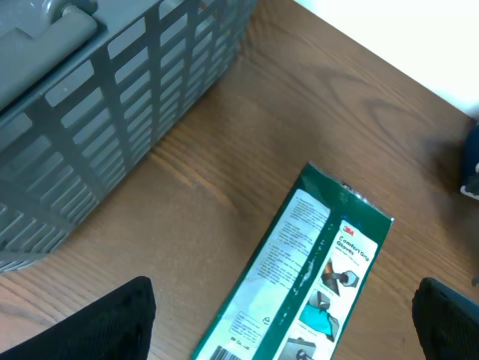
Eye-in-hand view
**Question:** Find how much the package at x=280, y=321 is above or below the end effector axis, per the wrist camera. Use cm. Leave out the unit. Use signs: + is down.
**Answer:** +22.0

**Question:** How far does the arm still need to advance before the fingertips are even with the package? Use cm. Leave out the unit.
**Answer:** 17.8

